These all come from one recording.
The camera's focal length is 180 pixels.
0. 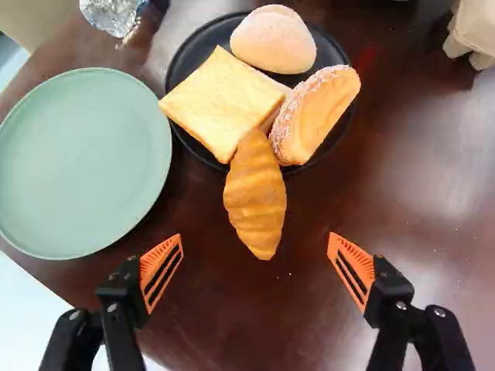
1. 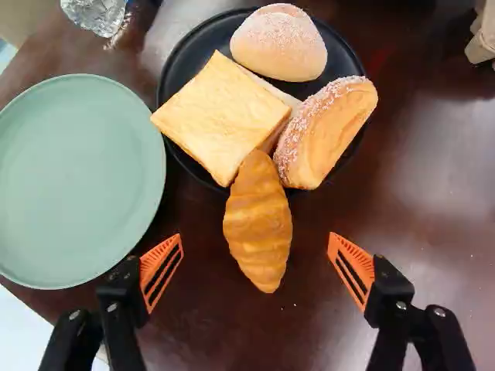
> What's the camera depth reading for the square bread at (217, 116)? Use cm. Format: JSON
{"value_cm": 19.7}
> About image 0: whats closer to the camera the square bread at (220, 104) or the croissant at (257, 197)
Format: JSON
{"value": "croissant"}
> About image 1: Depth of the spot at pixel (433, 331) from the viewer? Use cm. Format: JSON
{"value_cm": 9.1}
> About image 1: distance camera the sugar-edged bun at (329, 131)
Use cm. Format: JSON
{"value_cm": 17.5}
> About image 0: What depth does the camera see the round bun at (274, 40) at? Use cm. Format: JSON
{"value_cm": 22.3}
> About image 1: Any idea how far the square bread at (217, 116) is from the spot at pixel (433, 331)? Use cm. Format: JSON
{"value_cm": 22.7}
